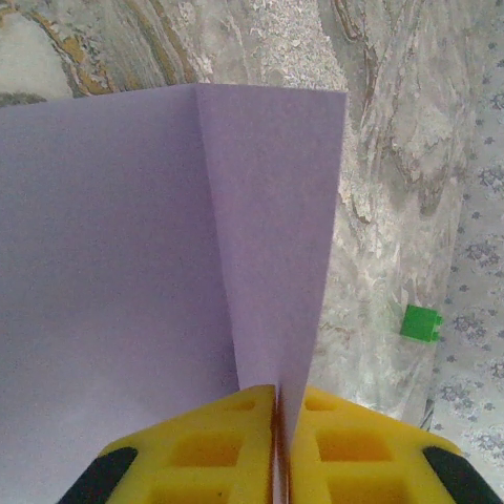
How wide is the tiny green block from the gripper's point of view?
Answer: 3.2 cm.
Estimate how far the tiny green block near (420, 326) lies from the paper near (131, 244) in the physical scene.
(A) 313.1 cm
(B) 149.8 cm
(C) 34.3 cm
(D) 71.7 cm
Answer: (C)
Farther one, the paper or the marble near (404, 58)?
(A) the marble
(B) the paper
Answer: (A)
